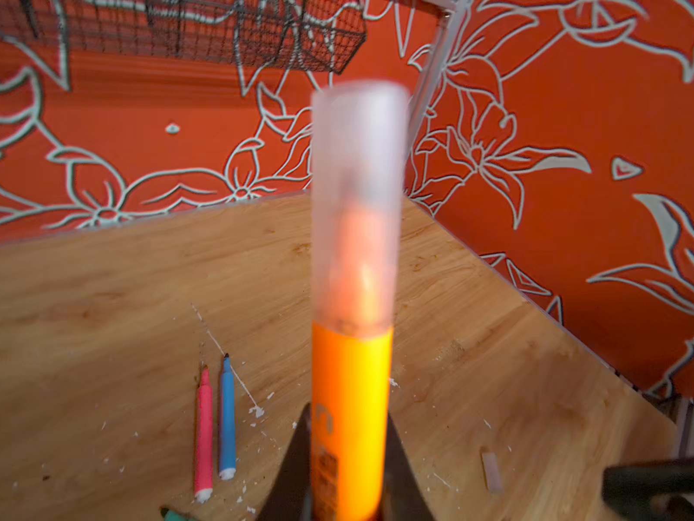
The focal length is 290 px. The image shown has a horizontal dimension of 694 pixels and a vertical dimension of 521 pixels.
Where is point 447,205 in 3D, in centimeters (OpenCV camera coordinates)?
(26.7, -13.8, 78.5)

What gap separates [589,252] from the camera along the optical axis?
0.582 meters

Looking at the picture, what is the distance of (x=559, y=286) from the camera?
0.636 m

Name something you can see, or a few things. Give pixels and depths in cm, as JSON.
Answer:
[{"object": "loose cap", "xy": [492, 471], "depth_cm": 35.7}, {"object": "bench", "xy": [49, 337], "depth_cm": 33.1}]

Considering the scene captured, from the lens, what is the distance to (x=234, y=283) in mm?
450

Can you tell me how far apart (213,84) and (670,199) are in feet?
2.486

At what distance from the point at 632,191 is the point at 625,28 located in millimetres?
243

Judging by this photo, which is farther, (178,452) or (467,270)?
(467,270)

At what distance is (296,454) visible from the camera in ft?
0.210

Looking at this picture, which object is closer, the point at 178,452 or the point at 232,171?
the point at 178,452

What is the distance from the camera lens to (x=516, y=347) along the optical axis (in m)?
0.511

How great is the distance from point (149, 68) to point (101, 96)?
73mm

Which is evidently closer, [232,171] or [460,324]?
[460,324]

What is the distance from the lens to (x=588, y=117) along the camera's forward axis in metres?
0.528

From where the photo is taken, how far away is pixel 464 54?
2.146ft

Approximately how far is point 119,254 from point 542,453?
0.643 metres

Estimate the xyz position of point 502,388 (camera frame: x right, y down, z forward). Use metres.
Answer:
(0.229, 0.176, 0.446)

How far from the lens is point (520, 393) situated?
17.64 inches
